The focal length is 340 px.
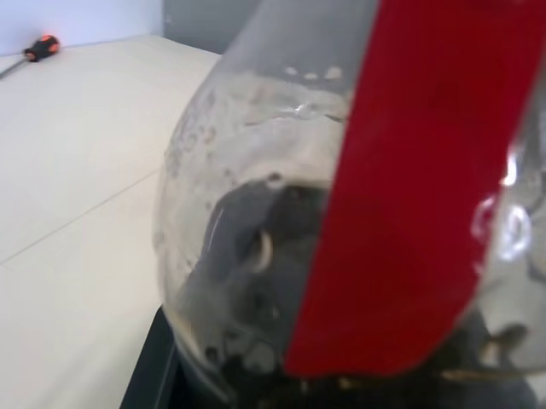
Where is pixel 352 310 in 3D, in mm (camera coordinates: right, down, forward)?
(18, 24, 78)

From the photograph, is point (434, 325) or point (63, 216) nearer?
point (434, 325)

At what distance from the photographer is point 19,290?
193mm

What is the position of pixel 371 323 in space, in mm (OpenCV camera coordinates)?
(22, 26, 74)

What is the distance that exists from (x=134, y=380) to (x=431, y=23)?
0.122 meters

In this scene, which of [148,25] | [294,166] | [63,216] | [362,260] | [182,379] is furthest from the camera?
[148,25]

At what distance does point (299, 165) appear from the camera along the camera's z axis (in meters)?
0.154

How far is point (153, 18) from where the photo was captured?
2.276 ft

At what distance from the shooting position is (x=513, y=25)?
10.4cm

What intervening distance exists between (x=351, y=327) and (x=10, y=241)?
0.790 feet

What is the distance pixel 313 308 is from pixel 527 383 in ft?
0.249

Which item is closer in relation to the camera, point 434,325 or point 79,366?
point 434,325

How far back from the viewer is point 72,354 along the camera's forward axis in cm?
17.1

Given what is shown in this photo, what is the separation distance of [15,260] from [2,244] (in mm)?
19

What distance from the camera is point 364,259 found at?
89mm

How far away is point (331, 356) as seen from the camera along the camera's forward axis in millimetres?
64

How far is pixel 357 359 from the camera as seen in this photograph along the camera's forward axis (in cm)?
6.5

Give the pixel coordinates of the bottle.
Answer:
[281,214]
